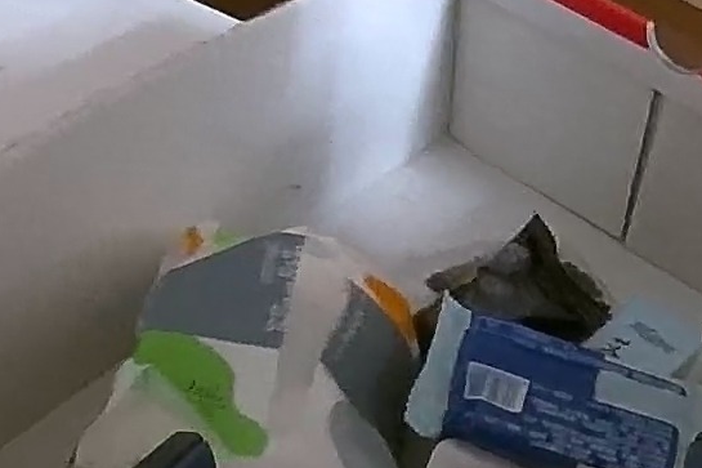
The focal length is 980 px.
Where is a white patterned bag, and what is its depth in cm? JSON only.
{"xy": [256, 379], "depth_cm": 26.1}
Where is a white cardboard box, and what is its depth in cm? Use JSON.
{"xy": [153, 121], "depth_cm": 31.6}
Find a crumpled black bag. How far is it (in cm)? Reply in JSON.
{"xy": [527, 276], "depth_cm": 33.4}
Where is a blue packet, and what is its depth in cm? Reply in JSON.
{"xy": [566, 411], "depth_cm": 29.8}
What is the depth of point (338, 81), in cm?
38.1
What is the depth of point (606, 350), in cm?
33.2
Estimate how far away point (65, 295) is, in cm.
31.6
